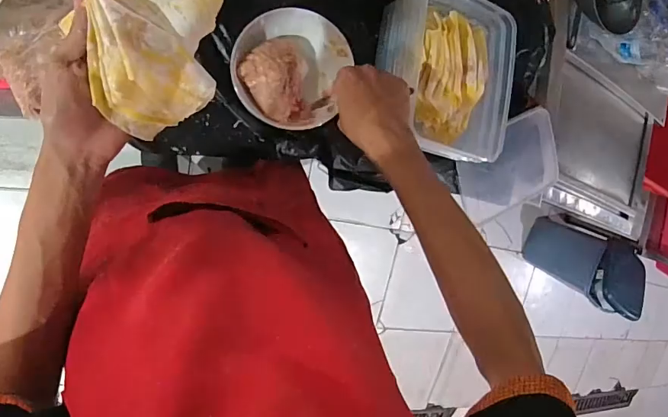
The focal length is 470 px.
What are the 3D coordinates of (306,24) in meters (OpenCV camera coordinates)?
(-0.029, -0.269, 0.647)

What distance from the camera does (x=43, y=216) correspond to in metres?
0.322

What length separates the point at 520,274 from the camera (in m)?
2.106

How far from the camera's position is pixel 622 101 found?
993 mm

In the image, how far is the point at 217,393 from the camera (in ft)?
0.770

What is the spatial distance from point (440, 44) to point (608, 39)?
57.1 centimetres

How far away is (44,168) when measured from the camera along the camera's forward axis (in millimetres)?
314

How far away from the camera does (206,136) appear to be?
626 mm

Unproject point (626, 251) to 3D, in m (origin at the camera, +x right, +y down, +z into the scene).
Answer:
(1.209, 0.109, 1.652)

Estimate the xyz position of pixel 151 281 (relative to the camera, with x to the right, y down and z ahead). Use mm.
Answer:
(-142, 55, 345)

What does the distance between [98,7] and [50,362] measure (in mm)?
293

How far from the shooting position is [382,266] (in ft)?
5.956

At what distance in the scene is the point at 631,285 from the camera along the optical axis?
162.6cm

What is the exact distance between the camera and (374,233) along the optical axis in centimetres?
179.6
